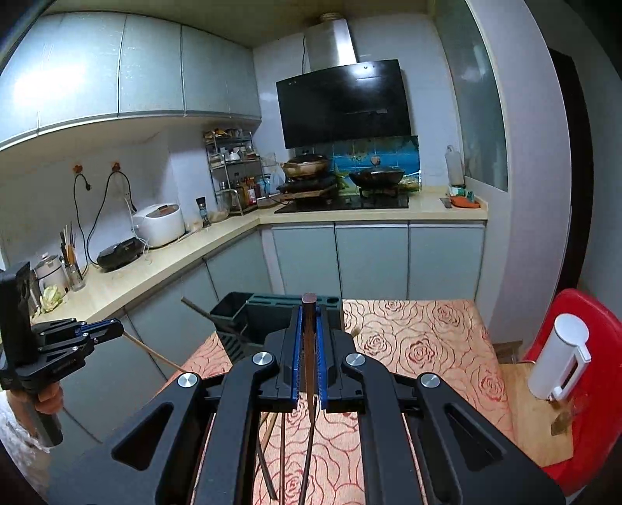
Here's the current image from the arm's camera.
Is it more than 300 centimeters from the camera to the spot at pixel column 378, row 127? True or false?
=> false
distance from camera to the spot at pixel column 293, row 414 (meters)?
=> roughly 0.333 meters
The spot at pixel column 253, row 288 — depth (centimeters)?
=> roughly 131.5 centimeters
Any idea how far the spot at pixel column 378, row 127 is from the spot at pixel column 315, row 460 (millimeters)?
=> roughly 1545 millimeters
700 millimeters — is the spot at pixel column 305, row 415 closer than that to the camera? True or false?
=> true
